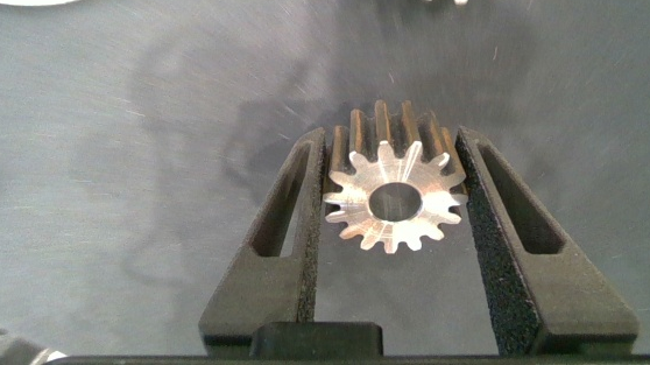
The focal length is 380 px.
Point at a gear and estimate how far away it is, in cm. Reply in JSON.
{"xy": [397, 169], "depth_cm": 10.0}
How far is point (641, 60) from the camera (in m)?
0.143
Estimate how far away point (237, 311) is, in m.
0.065
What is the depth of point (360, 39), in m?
0.141
